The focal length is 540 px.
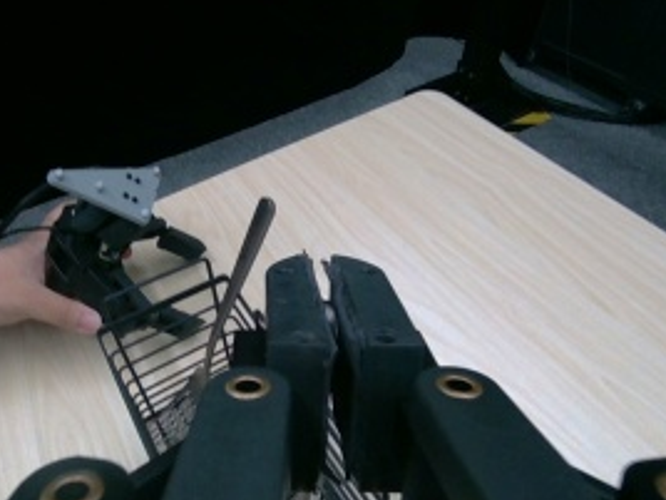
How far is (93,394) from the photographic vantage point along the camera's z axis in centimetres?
39.8

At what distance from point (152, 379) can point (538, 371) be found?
29.2 centimetres

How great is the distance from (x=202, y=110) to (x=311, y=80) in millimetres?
324

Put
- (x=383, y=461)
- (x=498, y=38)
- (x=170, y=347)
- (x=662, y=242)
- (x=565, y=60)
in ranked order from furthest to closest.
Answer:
(x=565, y=60)
(x=498, y=38)
(x=662, y=242)
(x=170, y=347)
(x=383, y=461)

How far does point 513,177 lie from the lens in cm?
57.4

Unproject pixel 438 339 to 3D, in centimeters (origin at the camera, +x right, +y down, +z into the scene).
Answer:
(8.2, 7.1, 43.7)

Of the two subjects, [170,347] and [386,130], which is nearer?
[170,347]

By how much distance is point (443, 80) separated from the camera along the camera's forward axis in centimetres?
167.9

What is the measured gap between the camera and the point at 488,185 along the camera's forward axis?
1.856 feet

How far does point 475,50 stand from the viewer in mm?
1584

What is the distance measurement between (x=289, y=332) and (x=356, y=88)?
1.650m

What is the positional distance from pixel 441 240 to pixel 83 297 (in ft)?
1.033

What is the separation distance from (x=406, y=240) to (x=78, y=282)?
0.947ft

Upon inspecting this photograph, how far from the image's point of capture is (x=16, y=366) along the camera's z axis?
0.411 meters

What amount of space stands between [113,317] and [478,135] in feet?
1.439

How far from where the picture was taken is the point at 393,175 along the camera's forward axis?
57.5 cm

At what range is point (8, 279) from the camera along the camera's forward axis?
0.369 m

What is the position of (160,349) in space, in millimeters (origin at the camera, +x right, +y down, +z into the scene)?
(-132, 76, 400)

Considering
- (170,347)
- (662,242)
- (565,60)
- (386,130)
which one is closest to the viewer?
(170,347)

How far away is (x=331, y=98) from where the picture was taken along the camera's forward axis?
1.617 meters

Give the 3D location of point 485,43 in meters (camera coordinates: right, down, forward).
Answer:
(0.418, -0.570, 1.560)

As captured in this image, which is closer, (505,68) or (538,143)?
(538,143)

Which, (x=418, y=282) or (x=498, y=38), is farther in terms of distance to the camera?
(x=498, y=38)
